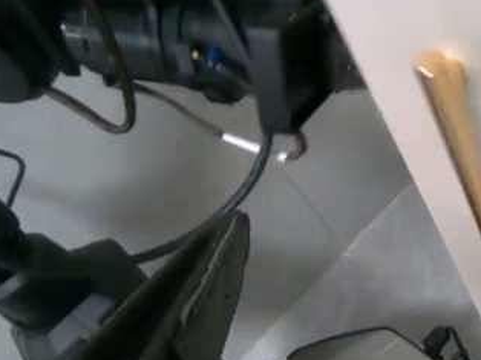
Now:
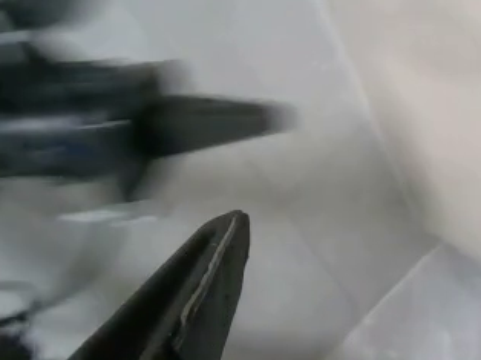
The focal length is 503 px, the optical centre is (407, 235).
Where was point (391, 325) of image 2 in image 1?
[374, 245]
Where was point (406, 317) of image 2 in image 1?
[389, 237]
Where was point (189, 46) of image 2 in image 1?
out of view
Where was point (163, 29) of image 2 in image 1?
out of view
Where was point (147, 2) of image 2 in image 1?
out of view
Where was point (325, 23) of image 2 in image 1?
out of view
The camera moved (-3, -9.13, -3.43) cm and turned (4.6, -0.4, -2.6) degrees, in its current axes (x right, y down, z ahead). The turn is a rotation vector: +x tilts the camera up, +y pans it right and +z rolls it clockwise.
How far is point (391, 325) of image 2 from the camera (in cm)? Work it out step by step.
In image 1: (374, 245)
Lens distortion: small
Corrected for the turn = (374, 245) rotated by (-4.6, 0.4, 2.6) degrees = (376, 284)
Shift in y = 284 - 325 = -41 px
Pixels from centre = 284 - 235 = 49 px
Depth = (focal length * move down - pixels from centre * move ahead) / shift = (503 * (-9.13) - 49 * (-3.43)) / (-41) = (-4592.39 - (-168.07)) / (-41) = -4424.32 / (-41) = 107.9 cm
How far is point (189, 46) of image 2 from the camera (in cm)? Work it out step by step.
In image 1: out of view, so can't triangulate
Depth ≈ 65.2 cm
